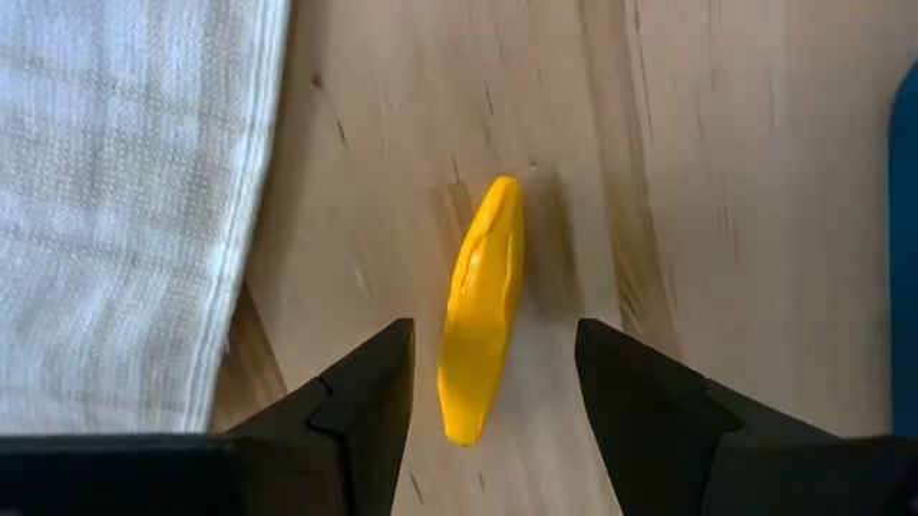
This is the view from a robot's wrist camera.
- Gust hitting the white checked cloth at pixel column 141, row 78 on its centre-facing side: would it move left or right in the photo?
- Left
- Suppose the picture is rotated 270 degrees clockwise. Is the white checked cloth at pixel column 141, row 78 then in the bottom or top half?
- Bottom
